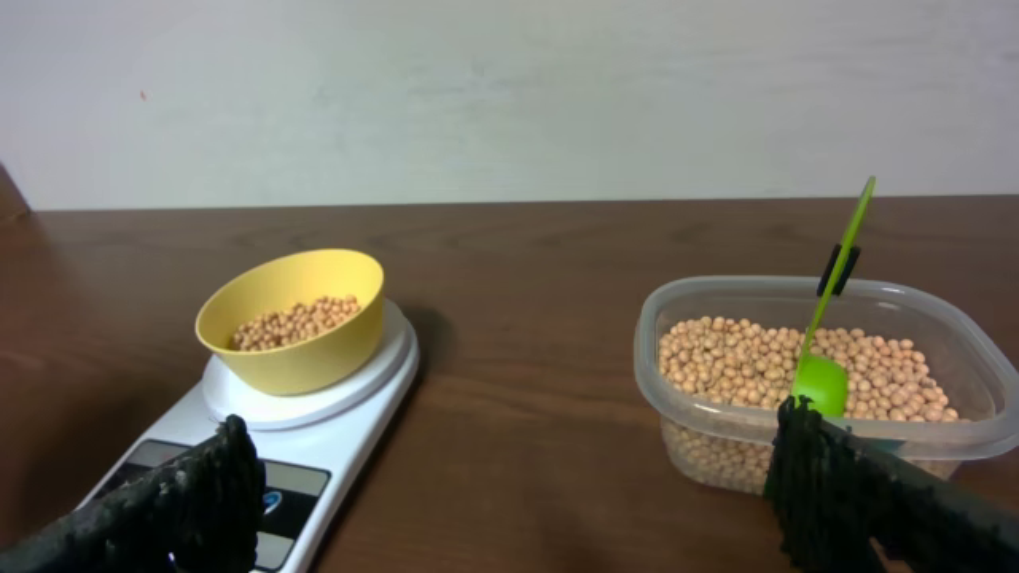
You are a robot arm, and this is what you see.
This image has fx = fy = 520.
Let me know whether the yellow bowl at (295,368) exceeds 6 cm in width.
Yes.
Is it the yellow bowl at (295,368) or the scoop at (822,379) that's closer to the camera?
The closer one is the scoop.
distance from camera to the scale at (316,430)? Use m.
I'd estimate 0.311 m.
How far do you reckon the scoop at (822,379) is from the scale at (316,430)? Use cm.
The distance is about 27.7 cm.
